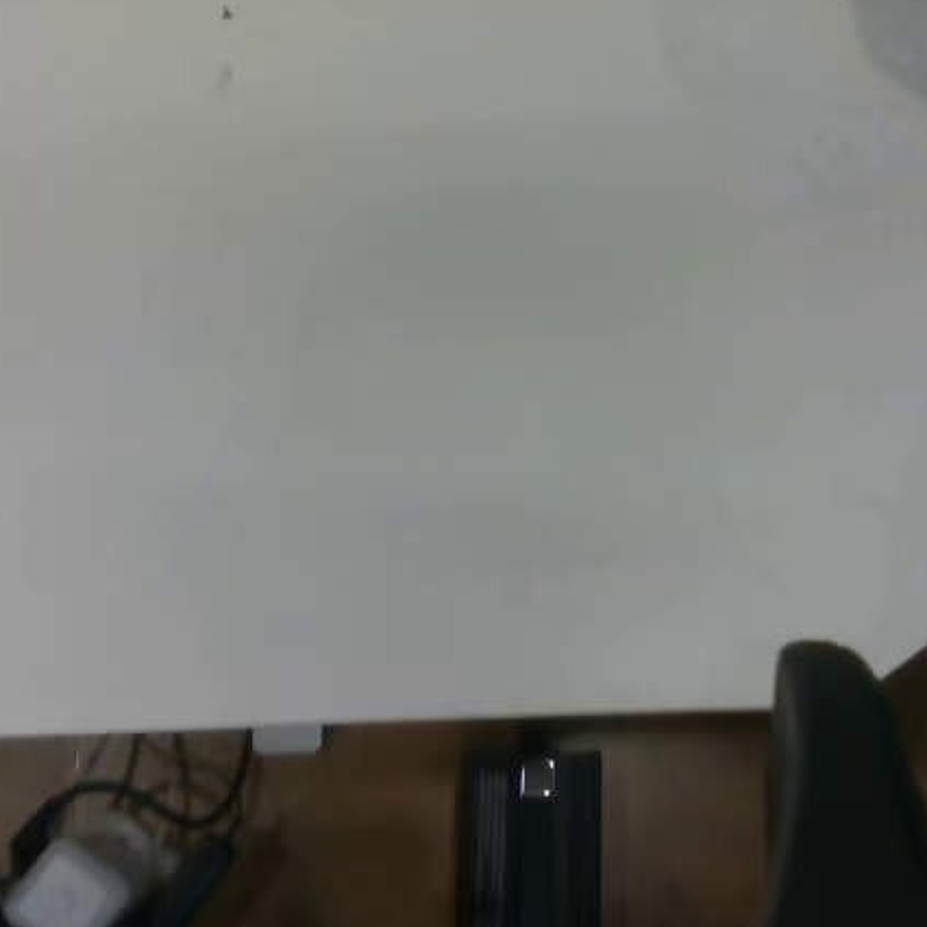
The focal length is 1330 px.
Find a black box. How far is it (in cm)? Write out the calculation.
Position in the image: (529, 836)
Edge pixels: (460, 845), (601, 845)
Size in the image = 601 - 460 = 141 px
True size ≈ 12.3 cm
Distance = focal length * true size / size in the image = 1330 * 12.3 / 141 = 116.0 cm
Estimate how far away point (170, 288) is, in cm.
42.7
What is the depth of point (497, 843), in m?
1.15
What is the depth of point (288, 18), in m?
0.45
